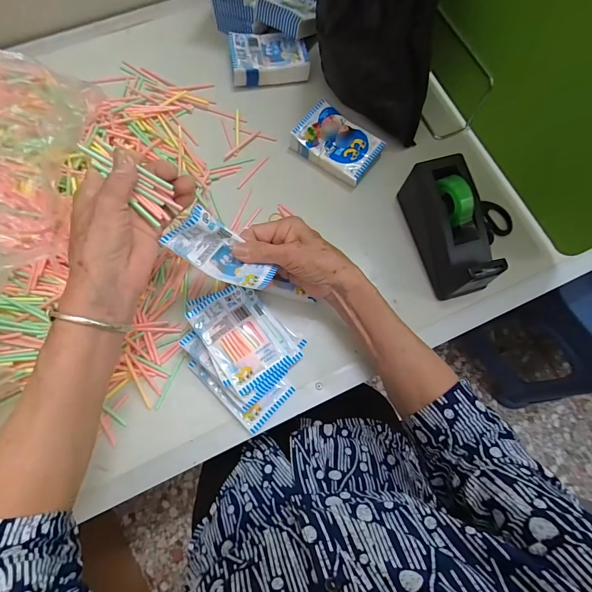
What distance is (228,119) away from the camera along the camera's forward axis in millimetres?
482

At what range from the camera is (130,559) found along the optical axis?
878 millimetres

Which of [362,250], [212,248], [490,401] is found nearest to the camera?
[212,248]

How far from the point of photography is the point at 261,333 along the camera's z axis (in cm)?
37.4

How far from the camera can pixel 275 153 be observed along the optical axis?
1.543 feet

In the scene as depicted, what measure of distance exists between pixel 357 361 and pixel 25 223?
38.6cm

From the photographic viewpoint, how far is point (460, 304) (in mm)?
423

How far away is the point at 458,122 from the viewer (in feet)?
1.576

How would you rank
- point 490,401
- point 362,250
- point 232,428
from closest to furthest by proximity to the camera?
point 232,428 < point 362,250 < point 490,401

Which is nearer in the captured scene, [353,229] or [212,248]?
[212,248]

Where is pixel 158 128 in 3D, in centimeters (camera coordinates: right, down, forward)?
(-18.4, -22.4, 46.3)

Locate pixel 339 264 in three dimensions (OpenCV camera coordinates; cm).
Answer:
(4.3, -3.0, 33.8)

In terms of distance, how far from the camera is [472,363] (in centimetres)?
104.0

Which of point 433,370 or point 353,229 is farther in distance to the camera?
point 353,229

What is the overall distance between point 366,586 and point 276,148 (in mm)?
470

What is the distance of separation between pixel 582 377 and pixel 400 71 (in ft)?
2.602

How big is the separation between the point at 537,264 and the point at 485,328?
2.486 feet

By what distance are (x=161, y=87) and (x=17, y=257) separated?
303 millimetres

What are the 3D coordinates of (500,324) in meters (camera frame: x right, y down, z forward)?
(0.660, 0.091, 1.121)

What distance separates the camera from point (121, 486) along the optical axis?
14.14 inches

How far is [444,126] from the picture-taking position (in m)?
0.487

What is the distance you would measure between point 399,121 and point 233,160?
8.64 inches

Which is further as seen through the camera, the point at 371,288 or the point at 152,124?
the point at 152,124
